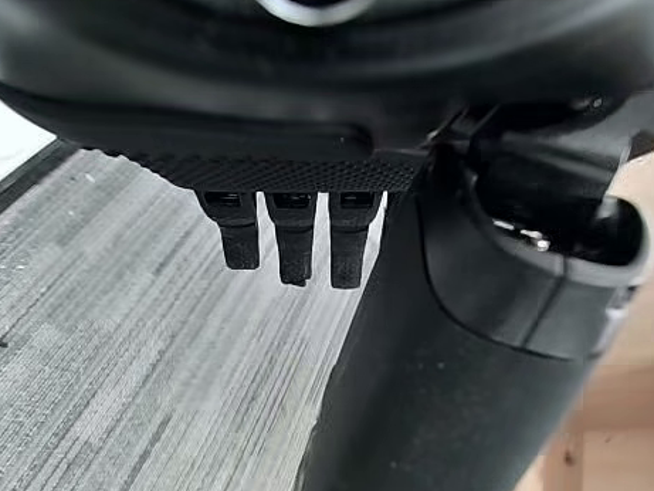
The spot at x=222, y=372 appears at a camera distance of 690 millimeters.
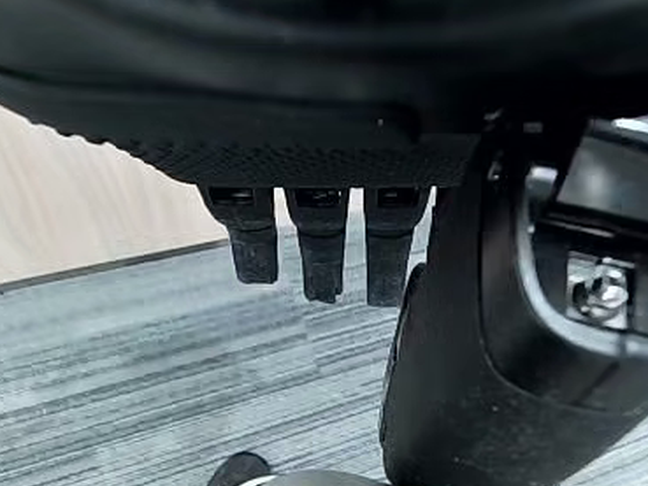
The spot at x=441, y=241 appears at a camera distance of 74 millimeters.
